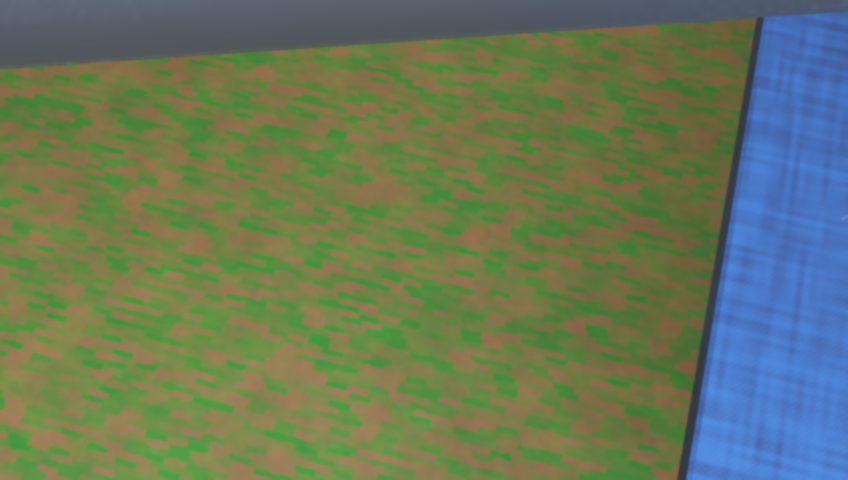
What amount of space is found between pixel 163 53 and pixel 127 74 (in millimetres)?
1590

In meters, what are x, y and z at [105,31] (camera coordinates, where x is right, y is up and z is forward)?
(-0.056, 0.037, 0.196)

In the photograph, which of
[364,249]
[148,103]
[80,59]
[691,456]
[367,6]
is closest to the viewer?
[367,6]

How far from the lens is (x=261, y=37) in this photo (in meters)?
0.189

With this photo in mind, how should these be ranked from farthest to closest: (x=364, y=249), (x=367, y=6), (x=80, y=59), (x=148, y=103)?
(x=148, y=103), (x=364, y=249), (x=80, y=59), (x=367, y=6)

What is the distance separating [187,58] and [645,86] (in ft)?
2.341

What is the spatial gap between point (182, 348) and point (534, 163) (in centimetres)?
57.1

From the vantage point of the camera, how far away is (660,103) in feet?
5.547

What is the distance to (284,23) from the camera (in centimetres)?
18.3

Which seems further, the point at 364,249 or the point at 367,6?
the point at 364,249

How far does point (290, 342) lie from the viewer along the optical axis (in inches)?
58.69

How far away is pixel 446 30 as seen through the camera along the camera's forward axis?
0.177 metres

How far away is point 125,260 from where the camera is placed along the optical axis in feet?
5.101

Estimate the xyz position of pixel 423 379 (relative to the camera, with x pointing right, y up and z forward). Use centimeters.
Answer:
(-0.1, -18.4, 146.3)

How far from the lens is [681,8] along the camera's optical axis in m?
0.160

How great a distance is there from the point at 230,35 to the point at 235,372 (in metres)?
1.314

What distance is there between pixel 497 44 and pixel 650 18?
1.612 metres

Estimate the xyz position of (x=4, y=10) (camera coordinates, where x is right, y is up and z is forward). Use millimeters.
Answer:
(-76, 41, 200)

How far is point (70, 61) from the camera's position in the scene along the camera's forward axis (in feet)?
0.703

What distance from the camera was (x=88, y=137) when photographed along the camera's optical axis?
5.450 ft

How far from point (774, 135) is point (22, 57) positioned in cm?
39.1

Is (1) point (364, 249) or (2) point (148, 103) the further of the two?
(2) point (148, 103)
